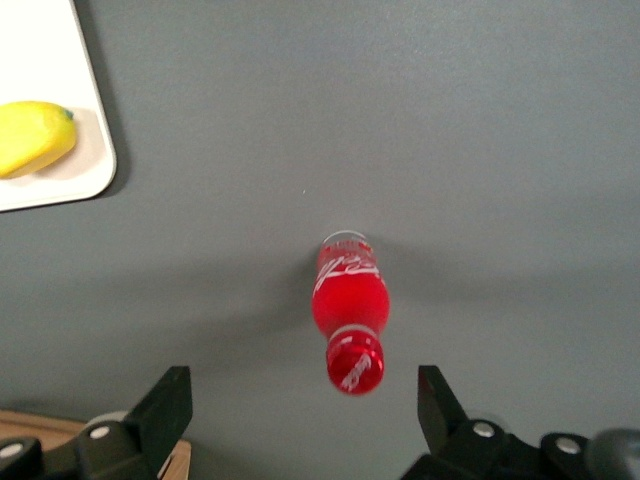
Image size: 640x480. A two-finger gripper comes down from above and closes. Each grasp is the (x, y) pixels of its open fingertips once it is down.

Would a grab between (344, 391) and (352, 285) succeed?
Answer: Yes

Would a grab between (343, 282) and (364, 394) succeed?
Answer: Yes

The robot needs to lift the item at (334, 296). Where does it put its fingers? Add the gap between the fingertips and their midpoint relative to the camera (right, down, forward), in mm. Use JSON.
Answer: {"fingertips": [[292, 334], [409, 331]], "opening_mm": 63, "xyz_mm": [14, 50, 208]}

